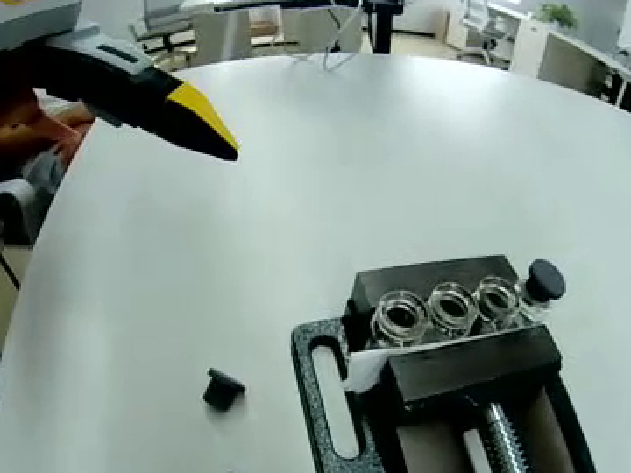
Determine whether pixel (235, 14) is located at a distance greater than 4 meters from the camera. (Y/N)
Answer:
N
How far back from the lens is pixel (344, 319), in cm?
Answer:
17.5 centimeters
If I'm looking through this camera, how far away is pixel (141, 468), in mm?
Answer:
125 millimeters
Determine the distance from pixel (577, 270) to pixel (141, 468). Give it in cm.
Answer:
30.2 centimeters
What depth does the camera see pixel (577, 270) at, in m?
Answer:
0.226 meters
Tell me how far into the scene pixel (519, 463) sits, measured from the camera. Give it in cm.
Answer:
9.9 centimeters
